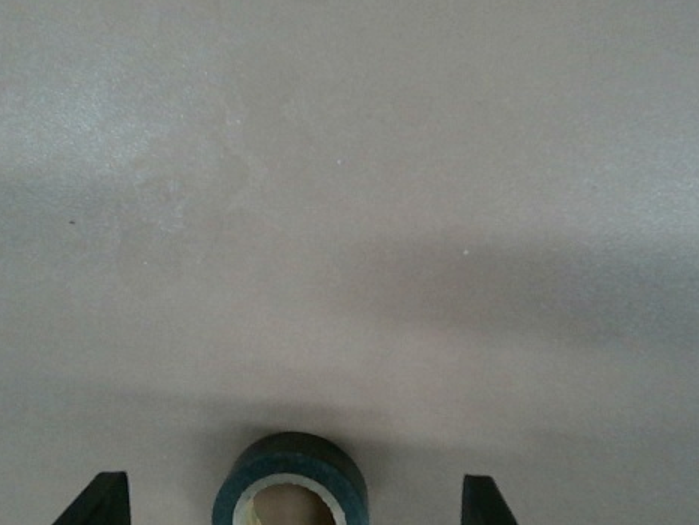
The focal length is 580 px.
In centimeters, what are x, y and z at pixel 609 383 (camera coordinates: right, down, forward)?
(8.7, 4.1, 19.5)

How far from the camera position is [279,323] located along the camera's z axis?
197 millimetres

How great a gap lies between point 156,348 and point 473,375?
10.9 cm

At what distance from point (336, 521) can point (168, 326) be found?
87 millimetres

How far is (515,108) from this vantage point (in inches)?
7.41

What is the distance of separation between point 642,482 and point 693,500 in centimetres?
1.9

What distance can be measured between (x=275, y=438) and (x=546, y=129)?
0.136 m

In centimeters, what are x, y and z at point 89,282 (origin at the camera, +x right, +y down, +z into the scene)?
(-9.0, 0.7, 19.8)

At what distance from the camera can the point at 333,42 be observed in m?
0.188

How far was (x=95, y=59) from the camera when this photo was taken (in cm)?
19.1

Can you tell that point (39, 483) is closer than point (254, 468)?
No

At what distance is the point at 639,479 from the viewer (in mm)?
197

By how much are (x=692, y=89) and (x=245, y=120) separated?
141mm

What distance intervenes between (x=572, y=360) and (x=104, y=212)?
16.5 cm

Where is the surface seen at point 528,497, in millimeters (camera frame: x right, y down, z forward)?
(62, 82, 199)

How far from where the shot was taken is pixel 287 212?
0.634 ft

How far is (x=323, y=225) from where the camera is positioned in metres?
0.193

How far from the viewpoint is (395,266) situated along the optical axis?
0.194 metres

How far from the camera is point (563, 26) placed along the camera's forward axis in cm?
18.5
